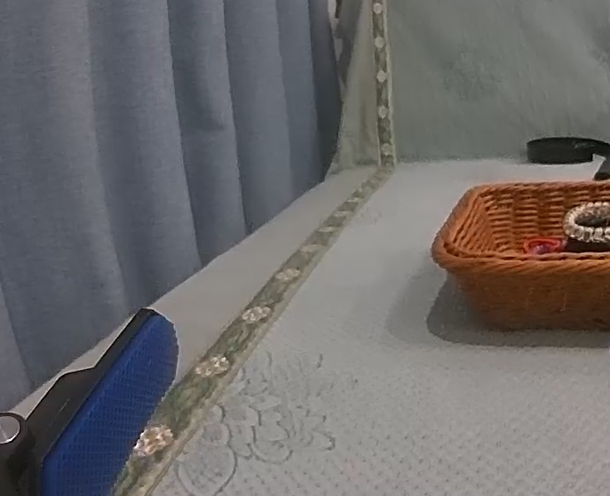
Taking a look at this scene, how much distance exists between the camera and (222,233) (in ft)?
2.692

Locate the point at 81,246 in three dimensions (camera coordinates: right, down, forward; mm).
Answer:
(-229, 5, 526)

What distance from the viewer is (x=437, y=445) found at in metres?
0.247

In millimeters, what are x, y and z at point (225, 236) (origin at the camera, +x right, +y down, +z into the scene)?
(-121, -15, 823)

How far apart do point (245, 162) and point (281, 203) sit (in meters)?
0.116

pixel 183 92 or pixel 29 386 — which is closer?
pixel 29 386

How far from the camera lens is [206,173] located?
792 mm

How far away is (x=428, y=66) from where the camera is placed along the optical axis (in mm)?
1142

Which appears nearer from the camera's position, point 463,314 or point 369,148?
point 463,314

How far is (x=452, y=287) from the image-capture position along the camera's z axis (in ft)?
1.389

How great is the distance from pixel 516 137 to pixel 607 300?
88.4 cm

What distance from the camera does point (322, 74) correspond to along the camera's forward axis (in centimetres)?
127.8

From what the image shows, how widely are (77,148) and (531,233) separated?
434mm

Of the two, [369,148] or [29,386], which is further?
[369,148]

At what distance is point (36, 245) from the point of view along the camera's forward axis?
493 millimetres

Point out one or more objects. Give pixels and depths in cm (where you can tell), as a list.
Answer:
- black strap (574, 153): 96.1 cm
- beaded bracelet (601, 224)

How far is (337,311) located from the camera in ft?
1.374

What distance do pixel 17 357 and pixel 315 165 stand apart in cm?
88.1
